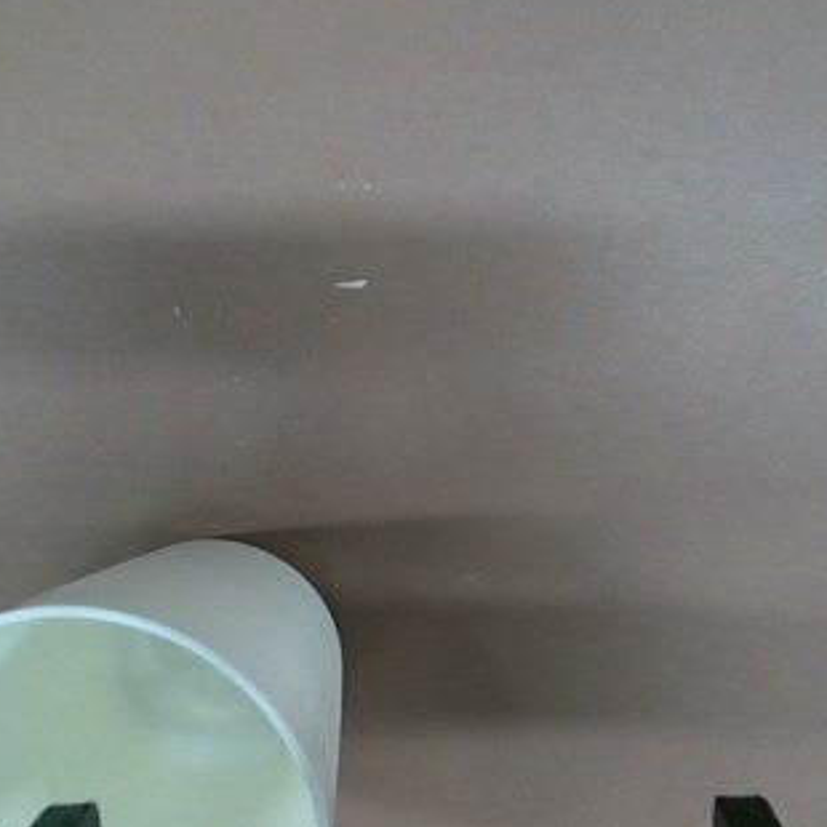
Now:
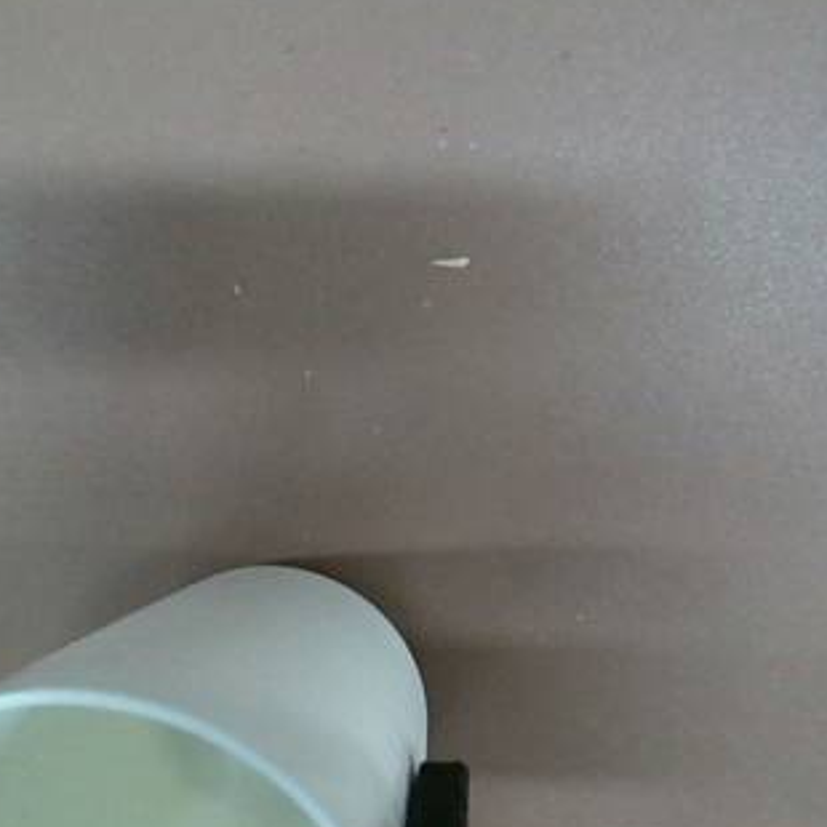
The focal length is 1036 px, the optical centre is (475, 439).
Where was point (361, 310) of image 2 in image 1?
[280, 326]
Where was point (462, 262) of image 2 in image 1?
[361, 284]
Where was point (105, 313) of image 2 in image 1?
[69, 333]
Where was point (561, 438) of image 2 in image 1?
[449, 427]
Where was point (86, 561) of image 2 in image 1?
[59, 541]
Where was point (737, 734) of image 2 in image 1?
[608, 673]
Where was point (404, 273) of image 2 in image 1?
[314, 294]
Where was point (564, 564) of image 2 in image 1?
[456, 532]
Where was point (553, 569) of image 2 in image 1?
[447, 537]
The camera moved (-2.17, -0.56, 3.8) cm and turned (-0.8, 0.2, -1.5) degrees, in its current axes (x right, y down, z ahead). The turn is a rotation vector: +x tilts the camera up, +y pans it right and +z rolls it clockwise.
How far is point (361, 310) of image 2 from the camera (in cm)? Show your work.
Match in image 1: (280, 326)
Lens distortion: small
Corrected for the turn = (280, 326) rotated by (0.8, -0.2, 1.5) degrees = (279, 306)
Disparity in x = 279 - 361 = -82 px
Pixels from centre = 279 - 475 = -196 px
Depth = (focal length × move right - pixels from centre × move ahead) / disparity = (1036 × (-2.17) - (-196) × 3.8) / (-82) = (-2248.12 - (-744.8)) / (-82) = -1503.32 / (-82) = 18.3 cm
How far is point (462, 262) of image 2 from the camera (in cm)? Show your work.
Match in image 1: (361, 284)
Lens distortion: small
Corrected for the turn = (361, 284) rotated by (0.8, -0.2, 1.5) degrees = (361, 266)
Disparity in x = 361 - 462 = -101 px
Pixels from centre = 361 - 475 = -114 px
Depth = (focal length × move right - pixels from centre × move ahead) / disparity = (1036 × (-2.17) - (-114) × 3.8) / (-101) = (-2248.12 - (-433.2)) / (-101) = -1814.92 / (-101) = 18.0 cm
